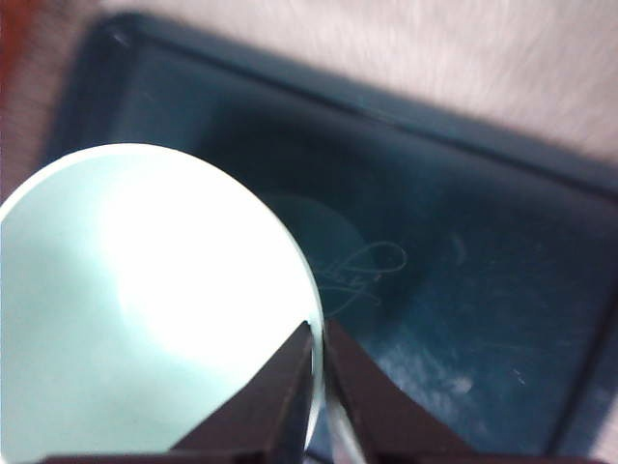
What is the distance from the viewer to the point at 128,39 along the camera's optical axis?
20.9cm

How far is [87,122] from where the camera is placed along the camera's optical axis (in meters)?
0.216

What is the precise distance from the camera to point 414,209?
0.180 m

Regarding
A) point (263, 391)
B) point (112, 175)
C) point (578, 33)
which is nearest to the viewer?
point (263, 391)

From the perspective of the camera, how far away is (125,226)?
0.561 ft

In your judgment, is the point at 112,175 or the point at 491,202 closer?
the point at 112,175

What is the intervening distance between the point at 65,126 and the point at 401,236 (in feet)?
0.568

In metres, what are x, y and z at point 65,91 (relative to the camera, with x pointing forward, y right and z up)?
(0.217, -0.125, 0.069)

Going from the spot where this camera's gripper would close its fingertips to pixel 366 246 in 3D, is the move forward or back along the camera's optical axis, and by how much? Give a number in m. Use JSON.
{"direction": "forward", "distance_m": 0.061}

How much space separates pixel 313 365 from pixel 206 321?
0.086m

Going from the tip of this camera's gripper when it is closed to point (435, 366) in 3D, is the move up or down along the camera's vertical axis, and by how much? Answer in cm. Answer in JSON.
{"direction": "down", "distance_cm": 2.6}

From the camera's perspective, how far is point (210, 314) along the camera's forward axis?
0.598 feet

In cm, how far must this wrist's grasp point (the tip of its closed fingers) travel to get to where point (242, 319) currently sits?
6.4

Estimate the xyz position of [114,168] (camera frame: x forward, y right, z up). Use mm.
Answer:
(144, -67, 20)

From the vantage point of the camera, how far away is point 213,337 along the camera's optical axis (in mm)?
182

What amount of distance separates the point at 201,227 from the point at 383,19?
0.381 feet

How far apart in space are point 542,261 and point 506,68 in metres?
0.078

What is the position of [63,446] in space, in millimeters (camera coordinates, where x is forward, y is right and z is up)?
(148, -86, -73)

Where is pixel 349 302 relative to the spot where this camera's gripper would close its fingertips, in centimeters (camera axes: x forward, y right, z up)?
(6.3, 1.3, -0.1)

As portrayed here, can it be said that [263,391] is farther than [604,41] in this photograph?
No

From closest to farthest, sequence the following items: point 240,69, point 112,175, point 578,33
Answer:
point 112,175 < point 578,33 < point 240,69

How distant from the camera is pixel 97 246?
172 mm

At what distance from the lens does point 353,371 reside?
9.1 cm

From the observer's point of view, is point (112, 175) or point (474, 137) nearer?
point (112, 175)

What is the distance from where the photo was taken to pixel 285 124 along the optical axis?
19.3 cm

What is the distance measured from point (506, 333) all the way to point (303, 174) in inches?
4.14

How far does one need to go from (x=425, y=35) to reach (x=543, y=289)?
11.3 cm
